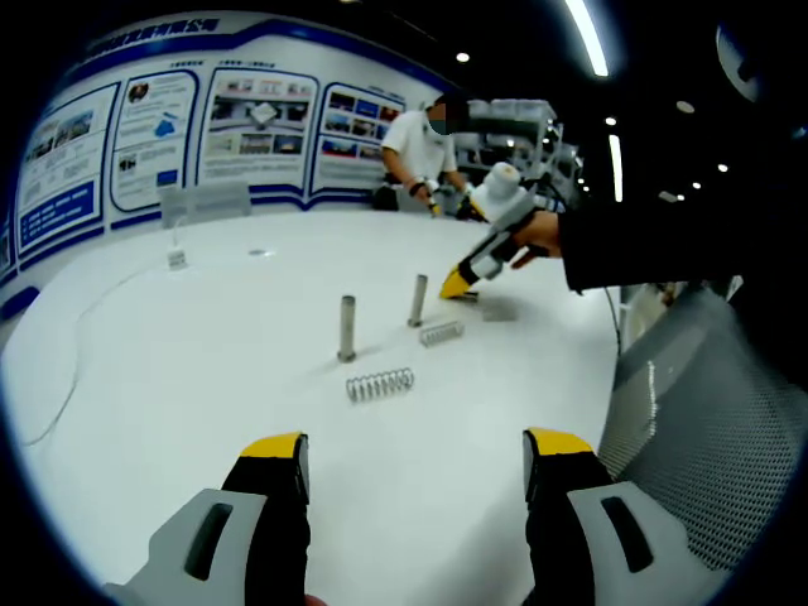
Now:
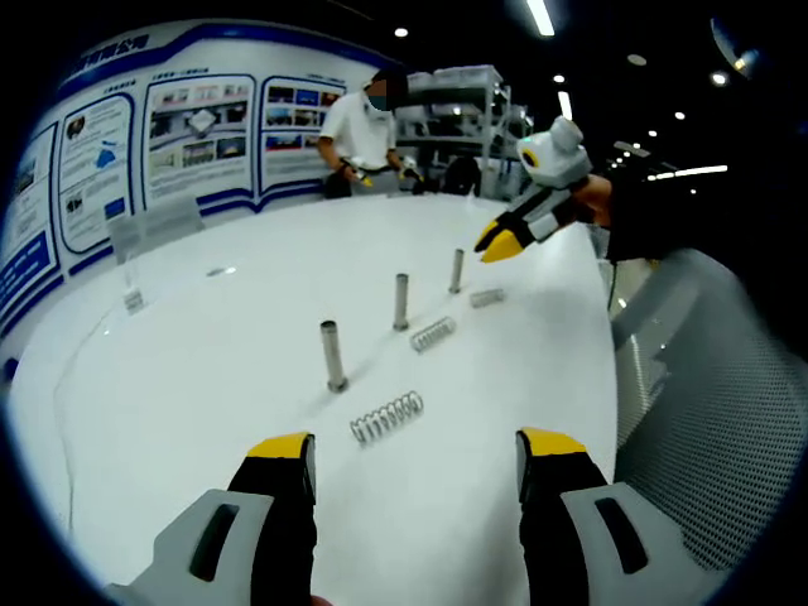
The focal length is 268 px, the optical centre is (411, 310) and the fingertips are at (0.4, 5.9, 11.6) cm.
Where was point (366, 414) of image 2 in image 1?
[363, 376]
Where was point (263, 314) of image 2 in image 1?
[293, 292]
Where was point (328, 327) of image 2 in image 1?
[348, 301]
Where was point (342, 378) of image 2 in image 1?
[352, 351]
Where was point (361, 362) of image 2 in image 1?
[372, 345]
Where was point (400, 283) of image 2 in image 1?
[420, 283]
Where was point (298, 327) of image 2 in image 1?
[322, 307]
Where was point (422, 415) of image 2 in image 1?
[413, 392]
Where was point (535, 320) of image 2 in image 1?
[540, 337]
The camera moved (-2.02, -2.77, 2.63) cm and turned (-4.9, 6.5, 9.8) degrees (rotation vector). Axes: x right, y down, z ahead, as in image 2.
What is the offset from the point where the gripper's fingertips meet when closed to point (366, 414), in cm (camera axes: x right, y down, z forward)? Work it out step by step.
Same point in image 1: (363, 376)
Lens distortion: too large to triangulate
Depth by eye ≈ 17.0 cm
Right of the camera ≈ -3.0 cm
Down from the camera ≈ 7.0 cm
Offset = (right, down, depth) − fingertips = (-3.0, 7.0, 17.0) − (0.4, 5.9, 11.6) = (-3.4, 1.1, 5.4) cm
Between the fingers? no
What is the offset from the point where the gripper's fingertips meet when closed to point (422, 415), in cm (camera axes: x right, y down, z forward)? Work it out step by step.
Same point in image 1: (413, 392)
Lens distortion: too large to triangulate
Depth by eye ≈ 18.3 cm
Right of the camera ≈ 0.8 cm
Down from the camera ≈ 7.6 cm
Offset = (right, down, depth) − fingertips = (0.8, 7.6, 18.3) − (0.4, 5.9, 11.6) = (0.4, 1.7, 6.7) cm
Between the fingers? no
